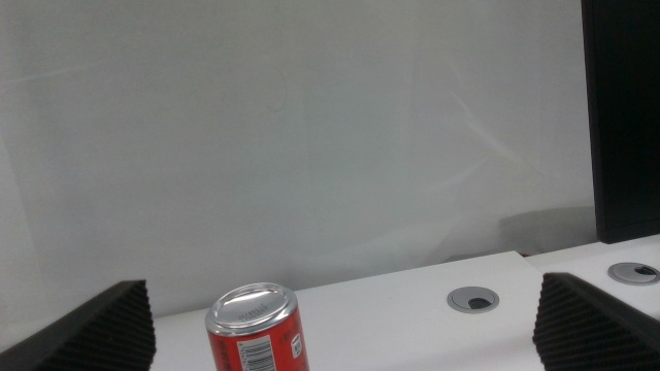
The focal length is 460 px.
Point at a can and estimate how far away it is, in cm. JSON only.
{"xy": [253, 315], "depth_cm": 27.4}
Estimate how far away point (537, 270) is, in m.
0.58
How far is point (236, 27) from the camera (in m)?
0.54
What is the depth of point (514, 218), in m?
0.69
